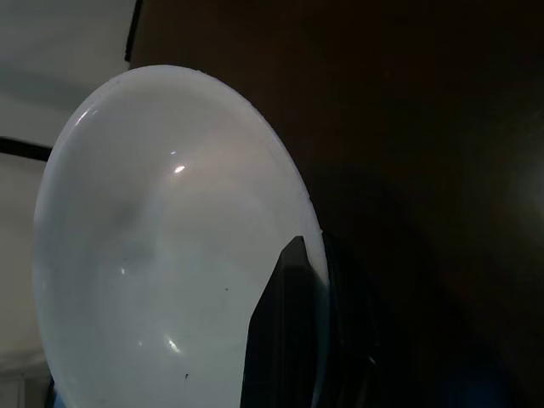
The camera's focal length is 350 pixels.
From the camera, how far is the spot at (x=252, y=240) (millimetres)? Approx. 132 mm.
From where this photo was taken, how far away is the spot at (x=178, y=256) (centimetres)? Approx. 15.5 cm.
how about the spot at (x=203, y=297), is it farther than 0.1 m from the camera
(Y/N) Y.
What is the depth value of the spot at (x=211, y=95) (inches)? Approx. 4.2 in.
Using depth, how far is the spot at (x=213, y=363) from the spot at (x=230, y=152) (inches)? Approx. 3.4 in.
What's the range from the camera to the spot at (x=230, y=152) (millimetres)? Approx. 133 mm.
